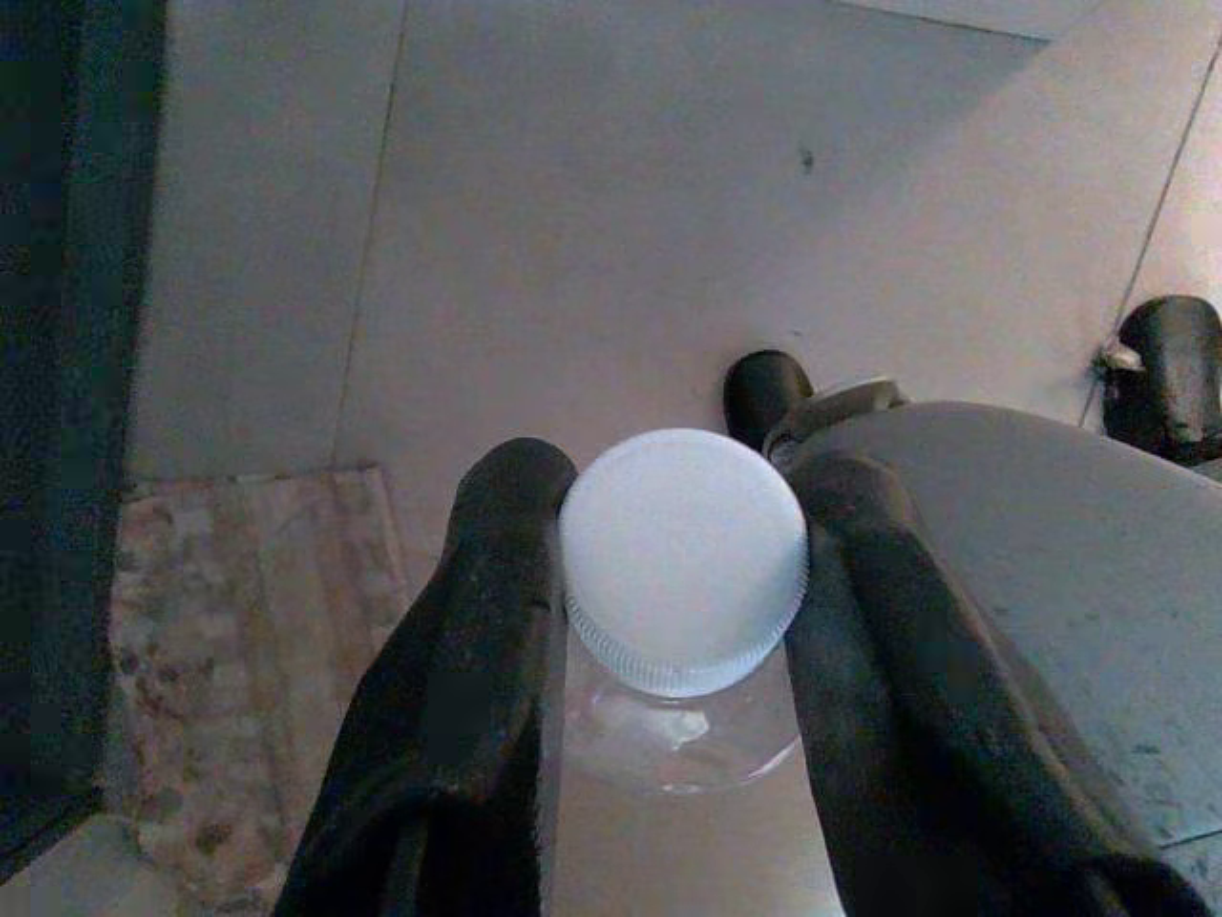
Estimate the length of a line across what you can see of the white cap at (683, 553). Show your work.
Physical span ≈ 3.0 cm
Opposite edges: (683, 430), (683, 696)
Span in the image = 696 - 430 = 266 px
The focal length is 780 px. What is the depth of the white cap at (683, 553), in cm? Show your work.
Distance = focal length * physical span / span in the image = 780 * 3.0 / 266 = 8.8 cm
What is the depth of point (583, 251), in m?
0.609
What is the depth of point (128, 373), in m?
0.644
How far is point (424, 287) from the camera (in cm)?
62.8
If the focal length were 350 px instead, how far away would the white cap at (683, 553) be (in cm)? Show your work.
Distance = focal length * physical span / span in the image = 350 * 3.0 / 266 = 3.9 cm
